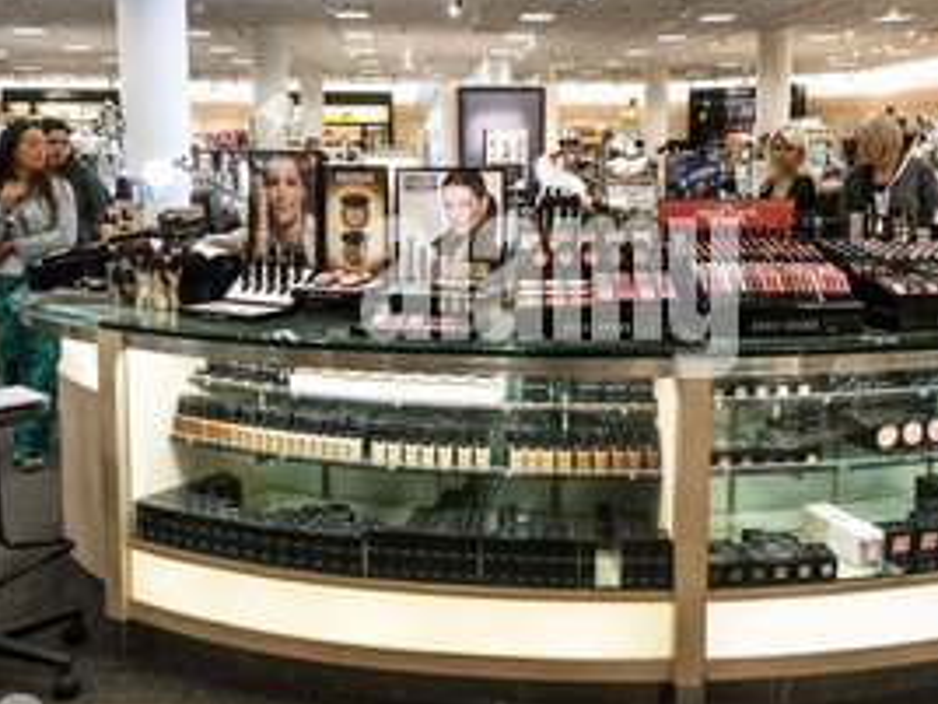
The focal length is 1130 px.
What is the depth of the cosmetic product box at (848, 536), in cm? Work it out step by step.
Endpoints: (800, 514), (884, 554)
Actual size ≈ 26.8 cm
Size in the image = √((884 − 800)² + (554 − 514)²) = 93 px
Depth = focal length × actual size / size in the image = 1130 × 26.8 / 93 = 325.6 cm
